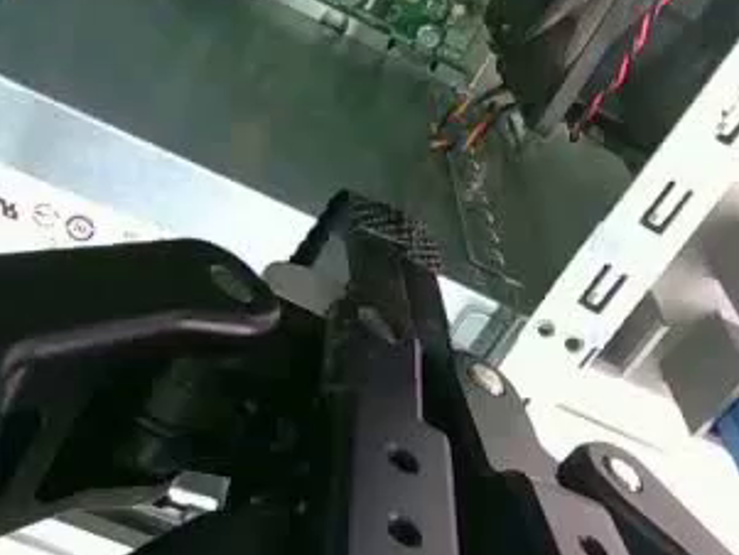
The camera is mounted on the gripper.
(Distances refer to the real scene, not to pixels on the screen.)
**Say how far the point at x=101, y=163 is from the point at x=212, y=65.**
Around 6.4 cm

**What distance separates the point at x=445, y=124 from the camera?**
Around 31.4 cm

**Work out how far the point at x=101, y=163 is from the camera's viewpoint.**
Around 21.0 cm

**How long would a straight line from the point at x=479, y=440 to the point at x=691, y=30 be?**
Around 28.7 cm

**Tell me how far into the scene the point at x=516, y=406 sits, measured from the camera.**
Around 12.5 cm

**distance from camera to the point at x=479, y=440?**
Around 11.0 cm

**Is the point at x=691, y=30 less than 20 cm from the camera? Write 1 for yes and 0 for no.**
0

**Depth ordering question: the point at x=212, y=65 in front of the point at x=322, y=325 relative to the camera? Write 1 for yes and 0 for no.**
0

